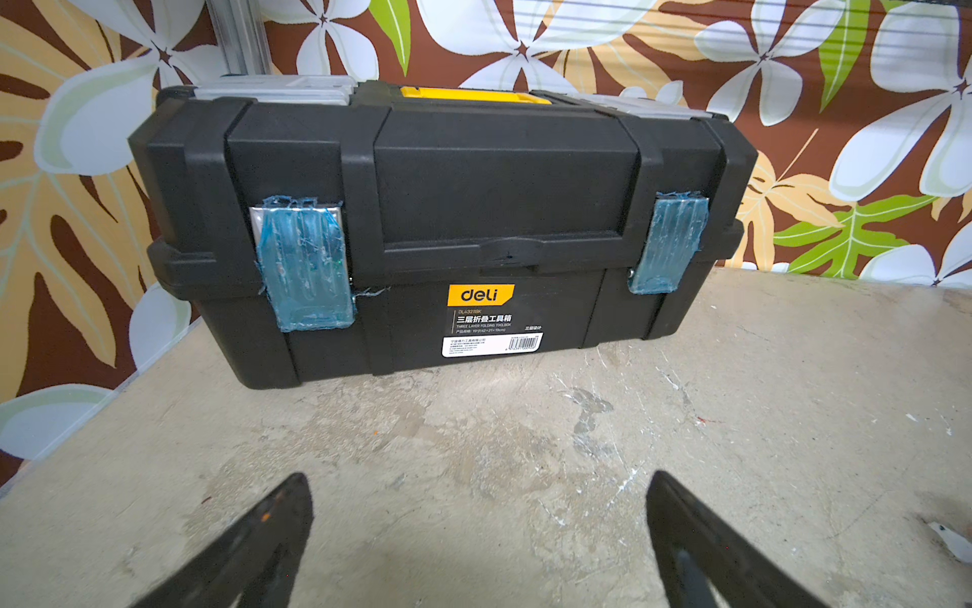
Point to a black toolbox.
(446, 211)
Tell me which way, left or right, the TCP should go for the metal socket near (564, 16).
There isn't a metal socket in this view.
